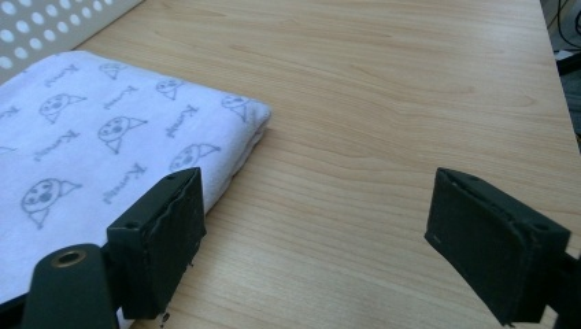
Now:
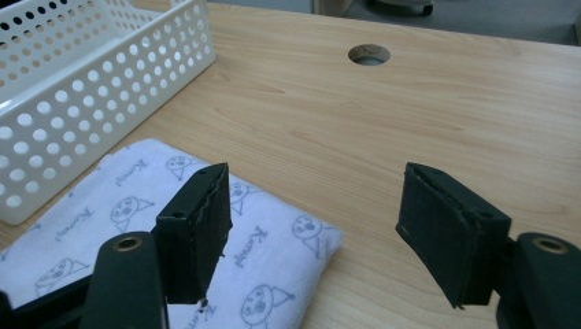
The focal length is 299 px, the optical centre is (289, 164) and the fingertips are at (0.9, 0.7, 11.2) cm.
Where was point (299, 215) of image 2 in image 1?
[229, 94]
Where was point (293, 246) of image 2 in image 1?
[222, 113]
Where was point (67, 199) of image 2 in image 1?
out of view
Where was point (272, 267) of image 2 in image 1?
[200, 131]
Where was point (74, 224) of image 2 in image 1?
[1, 120]
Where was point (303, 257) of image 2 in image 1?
[230, 119]
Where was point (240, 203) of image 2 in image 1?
[173, 92]
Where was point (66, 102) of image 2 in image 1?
out of view
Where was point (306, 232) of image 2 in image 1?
[234, 103]
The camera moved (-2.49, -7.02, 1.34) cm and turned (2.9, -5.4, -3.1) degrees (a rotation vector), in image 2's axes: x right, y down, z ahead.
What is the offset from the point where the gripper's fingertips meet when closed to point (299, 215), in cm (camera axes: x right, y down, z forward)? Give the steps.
Match in image 1: (229, 94)
Lens distortion: small
Without the rotation = (229, 94) rotated by (-2.9, 5.4, 3.1) degrees = (262, 108)
Disparity in y = 108 − 215 = -107 px
Pixels from centre = 108 − 164 = -56 px
Depth = (focal length × move down − pixels from centre × move ahead) ÷ disparity = (299 × (-7.02) − (-56) × 1.34) ÷ (-107) = (-2098.98 − (-75.04)) ÷ (-107) = -2023.94 ÷ (-107) = 18.9 cm
Right of the camera = (x − centre x) × depth ÷ focal length = (299 − 289) × 18.9 ÷ 299 = 0.6 cm
Down from the camera = (y − centre y) × depth ÷ focal length = (215 − 164) × 18.9 ÷ 299 = 3.2 cm
Offset = (right, down, depth) − fingertips = (0.6, 3.2, 18.9) − (0.9, 0.7, 11.2) = (-0.3, 2.5, 7.7) cm
Would the fingertips close on that exact spot? no
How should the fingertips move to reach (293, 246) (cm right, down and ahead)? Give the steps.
Match in image 1: (222, 113)
Lens distortion: small
Without the rotation = (222, 113) rotated by (-2.9, 5.4, 3.1) degrees = (254, 126)
Disparity in y = 126 − 246 = -120 px
Pixels from centre = 126 − 164 = -38 px
Depth = (focal length × move down − pixels from centre × move ahead) ÷ disparity = (299 × (-7.02) − (-38) × 1.34) ÷ (-120) = (-2098.98 − (-50.92)) ÷ (-120) = -2048.06 ÷ (-120) = 17.1 cm
Right of the camera = (x − centre x) × depth ÷ focal length = (293 − 289) × 17.1 ÷ 299 = 0.2 cm
Down from the camera = (y − centre y) × depth ÷ focal length = (246 − 164) × 17.1 ÷ 299 = 4.7 cm
Offset = (right, down, depth) − fingertips = (0.2, 4.7, 17.1) − (0.9, 0.7, 11.2) = (-0.7, 4.0, 5.9) cm
Would the fingertips close on that exact spot? no
